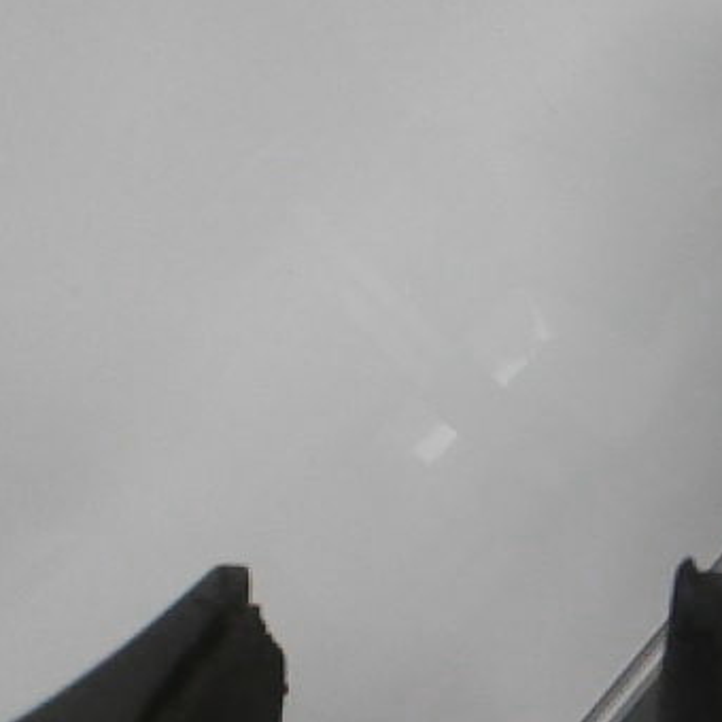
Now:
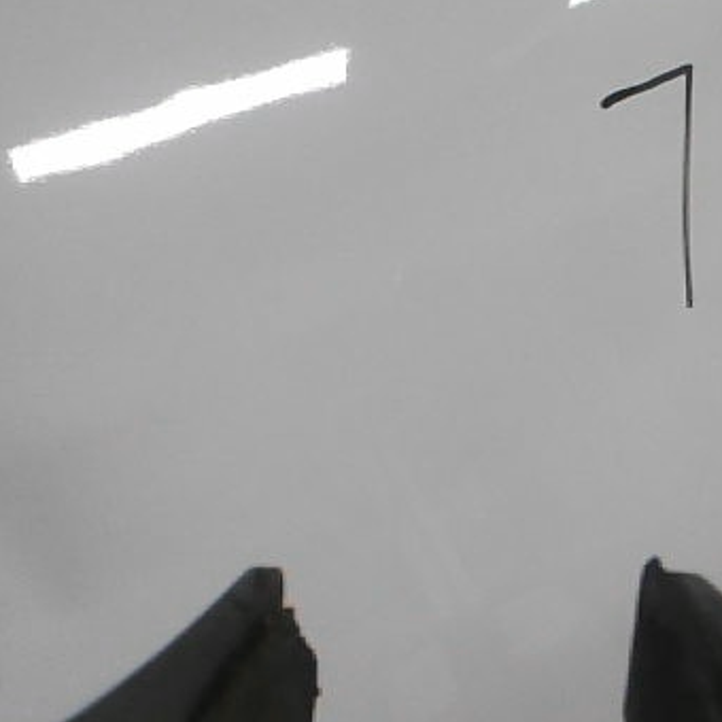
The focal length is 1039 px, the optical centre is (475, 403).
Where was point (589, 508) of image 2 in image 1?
[549, 323]
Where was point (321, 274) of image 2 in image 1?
[115, 166]
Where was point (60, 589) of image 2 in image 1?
out of view
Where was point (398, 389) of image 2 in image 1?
[274, 274]
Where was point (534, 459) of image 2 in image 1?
[469, 293]
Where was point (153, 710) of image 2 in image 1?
on the gripper
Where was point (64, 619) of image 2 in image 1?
out of view
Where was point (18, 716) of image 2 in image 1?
out of view
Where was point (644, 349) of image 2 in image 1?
[565, 108]
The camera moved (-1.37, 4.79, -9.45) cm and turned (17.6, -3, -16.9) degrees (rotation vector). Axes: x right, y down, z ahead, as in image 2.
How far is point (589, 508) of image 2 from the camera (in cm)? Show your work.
Same point in image 1: (549, 323)
Lens distortion: small
With the camera's turn undone = (549, 323) rotated by (-17.6, 3, 16.9) degrees = (579, 677)
Disparity in y = 677 − 508 = 169 px
Pixels from centre = 677 − 403 = 274 px
Depth = (focal length × move down − pixels from centre × move ahead) ÷ disparity = (1039 × 4.79 − 274 × (-9.45)) ÷ 169 = (4976.81 − (-2589.3)) ÷ 169 = 7566.11 ÷ 169 = 44.8 cm
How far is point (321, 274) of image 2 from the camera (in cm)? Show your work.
Same point in image 1: (115, 166)
Lens distortion: small
With the camera's turn undone = (115, 166) rotated by (-17.6, 3, 16.9) degrees = (220, 404)
Disparity in y = 404 − 274 = 130 px
Pixels from centre = 404 − 403 = 1 px
Depth = (focal length × move down − pixels from centre × move ahead) ÷ disparity = (1039 × 4.79 − 1 × (-9.45)) ÷ 130 = (4976.81 − (-9.45)) ÷ 130 = 4986.26 ÷ 130 = 38.4 cm
